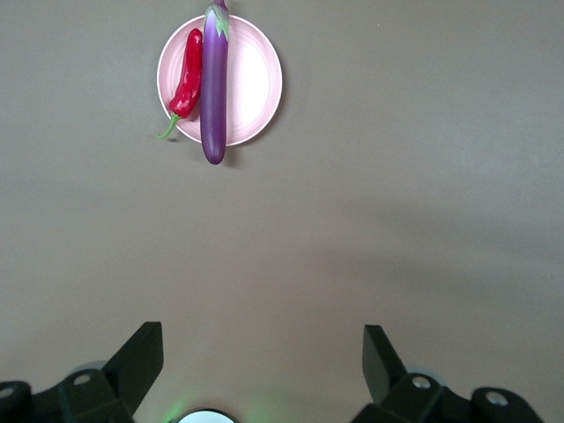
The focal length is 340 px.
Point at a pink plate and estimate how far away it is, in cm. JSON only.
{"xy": [253, 63], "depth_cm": 53.7}
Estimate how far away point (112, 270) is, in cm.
63.0
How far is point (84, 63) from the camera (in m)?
0.561
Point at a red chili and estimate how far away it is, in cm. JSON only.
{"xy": [181, 106], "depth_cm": 52.8}
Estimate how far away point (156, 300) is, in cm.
63.7
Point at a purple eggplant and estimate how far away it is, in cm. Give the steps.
Position in the image: (216, 24)
Opposite edges: (202, 81), (226, 82)
Apparent size = √((226 - 202)² + (82 - 81)²) = 24 px
Real size ≈ 3.5 cm
Distance from the camera = focal length × real size / apparent size = 340 × 3.5 / 24 = 49.6 cm
